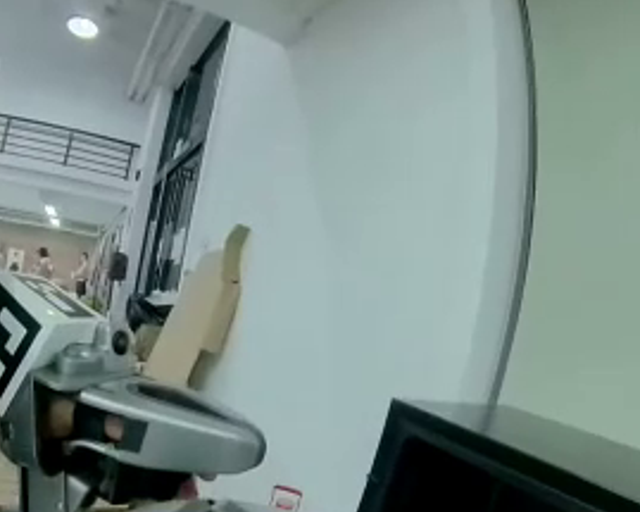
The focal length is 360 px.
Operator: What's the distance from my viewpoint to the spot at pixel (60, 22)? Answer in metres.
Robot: I'd estimate 4.51 m.
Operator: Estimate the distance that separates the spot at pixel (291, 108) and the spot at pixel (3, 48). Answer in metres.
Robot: 5.66 m
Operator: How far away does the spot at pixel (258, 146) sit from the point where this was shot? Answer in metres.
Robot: It's about 2.20 m away.
